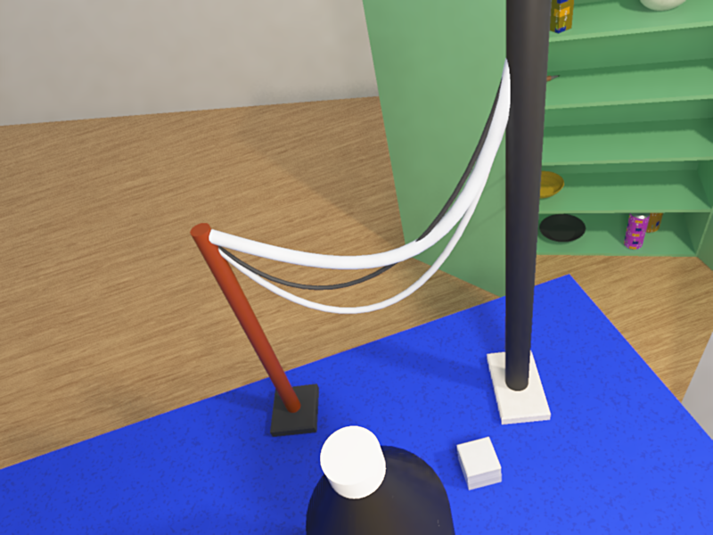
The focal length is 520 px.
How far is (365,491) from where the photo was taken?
0.254 metres

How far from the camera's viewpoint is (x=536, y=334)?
2.147 ft

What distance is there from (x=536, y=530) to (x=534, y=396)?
0.453ft

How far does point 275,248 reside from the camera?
17.82 inches

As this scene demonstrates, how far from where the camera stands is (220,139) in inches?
106.94

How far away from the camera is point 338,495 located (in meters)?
0.263

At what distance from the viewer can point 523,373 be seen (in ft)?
1.849

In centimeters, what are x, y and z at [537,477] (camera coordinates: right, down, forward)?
(18.6, 21.5, 53.2)

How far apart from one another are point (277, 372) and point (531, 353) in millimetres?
301

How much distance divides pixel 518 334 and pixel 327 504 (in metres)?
0.303

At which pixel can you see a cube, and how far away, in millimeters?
(479, 463), 519 millimeters

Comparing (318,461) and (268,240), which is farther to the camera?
(268,240)

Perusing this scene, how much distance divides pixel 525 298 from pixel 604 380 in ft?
0.651

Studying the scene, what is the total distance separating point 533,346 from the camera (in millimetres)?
644

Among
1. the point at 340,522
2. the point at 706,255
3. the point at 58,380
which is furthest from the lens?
the point at 58,380

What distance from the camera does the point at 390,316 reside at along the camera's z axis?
163.0 centimetres

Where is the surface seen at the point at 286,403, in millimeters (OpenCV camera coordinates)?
(-83, 160, 611)

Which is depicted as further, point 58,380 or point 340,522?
point 58,380
